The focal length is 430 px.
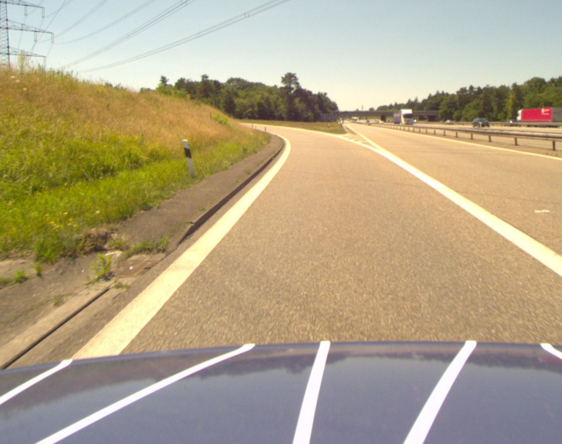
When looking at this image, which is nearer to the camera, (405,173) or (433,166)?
(405,173)

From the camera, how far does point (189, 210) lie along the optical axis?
7940 millimetres

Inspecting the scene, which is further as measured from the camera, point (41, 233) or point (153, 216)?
point (153, 216)

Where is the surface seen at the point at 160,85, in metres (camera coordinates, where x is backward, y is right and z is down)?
(-68.13, -18.85, -21.76)

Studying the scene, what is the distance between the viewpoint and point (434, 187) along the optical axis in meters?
10.6

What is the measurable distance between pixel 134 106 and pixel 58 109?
7.14 meters

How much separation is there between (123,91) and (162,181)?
551 inches

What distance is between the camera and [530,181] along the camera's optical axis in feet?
35.4

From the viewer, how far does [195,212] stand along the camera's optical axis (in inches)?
304

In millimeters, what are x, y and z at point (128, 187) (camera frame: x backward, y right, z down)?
(-9569, -3149, -803)

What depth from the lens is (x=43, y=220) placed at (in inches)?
257

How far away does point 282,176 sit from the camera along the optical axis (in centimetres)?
1332

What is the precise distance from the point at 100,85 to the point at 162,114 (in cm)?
298

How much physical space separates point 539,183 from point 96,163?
10.8 metres

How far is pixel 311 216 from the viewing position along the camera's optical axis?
7.74 meters

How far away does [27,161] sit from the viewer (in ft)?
30.8

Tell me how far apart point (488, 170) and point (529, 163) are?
8.25ft

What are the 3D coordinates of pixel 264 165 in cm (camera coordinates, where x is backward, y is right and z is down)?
(-1560, -52, -208)

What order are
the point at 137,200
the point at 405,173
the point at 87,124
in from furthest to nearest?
the point at 87,124 > the point at 405,173 > the point at 137,200

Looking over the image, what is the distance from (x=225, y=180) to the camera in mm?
11702

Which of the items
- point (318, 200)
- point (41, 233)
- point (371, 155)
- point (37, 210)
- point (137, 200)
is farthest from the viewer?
point (371, 155)

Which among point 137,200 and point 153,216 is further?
point 137,200

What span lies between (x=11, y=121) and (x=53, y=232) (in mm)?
7226
